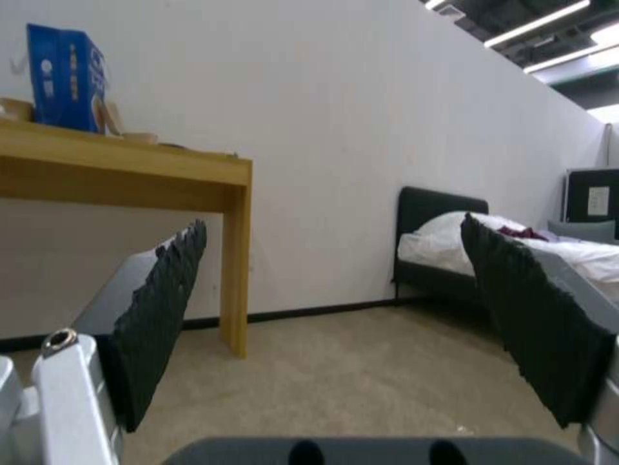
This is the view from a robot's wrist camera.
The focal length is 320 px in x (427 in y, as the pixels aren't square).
How far does pixel (157,436) lie from the point of view of this shot?
[A] 0.4m [B] 1.0m [C] 0.7m [D] 1.6m

B

Looking at this photo, what's the depth of pixel (75,147)?
[A] 1.3m [B] 2.7m

A

Estimate depth: pixel (304,30).
[A] 2.2m [B] 0.5m [C] 0.3m [D] 1.1m

A

Seen from the camera, which is farther off, pixel (236,178) or pixel (189,423)?
[A] pixel (236,178) [B] pixel (189,423)

A

Tell me which of pixel (342,382) and pixel (175,56) sits nearer to the lens.
[A] pixel (342,382) [B] pixel (175,56)

A

